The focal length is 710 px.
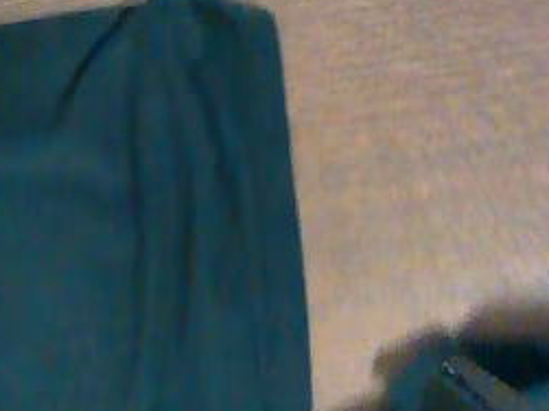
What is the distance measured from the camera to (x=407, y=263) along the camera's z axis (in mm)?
346

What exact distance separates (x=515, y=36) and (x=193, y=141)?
0.166 meters

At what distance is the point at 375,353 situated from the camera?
1.122ft

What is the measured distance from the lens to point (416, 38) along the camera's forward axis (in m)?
0.362

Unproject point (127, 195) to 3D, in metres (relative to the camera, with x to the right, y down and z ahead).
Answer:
(-0.076, -0.005, 0.360)

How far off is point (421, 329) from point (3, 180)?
223 millimetres

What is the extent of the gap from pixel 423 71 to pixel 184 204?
5.33 inches

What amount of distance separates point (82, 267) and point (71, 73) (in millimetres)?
106

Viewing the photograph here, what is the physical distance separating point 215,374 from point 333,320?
0.061 m

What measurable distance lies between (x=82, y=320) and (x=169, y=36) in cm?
15.5

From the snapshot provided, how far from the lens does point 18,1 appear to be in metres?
0.384

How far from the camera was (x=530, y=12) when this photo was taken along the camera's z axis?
36.0 cm

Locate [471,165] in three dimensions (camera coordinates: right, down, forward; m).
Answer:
(0.091, -0.020, 0.351)

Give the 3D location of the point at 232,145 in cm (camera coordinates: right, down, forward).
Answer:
(-2.2, -3.1, 35.9)

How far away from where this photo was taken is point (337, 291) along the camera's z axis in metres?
0.347

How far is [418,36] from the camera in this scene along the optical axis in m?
0.362

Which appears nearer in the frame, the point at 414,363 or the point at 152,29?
the point at 414,363

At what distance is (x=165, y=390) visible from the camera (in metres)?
0.345

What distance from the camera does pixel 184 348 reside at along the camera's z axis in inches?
13.69
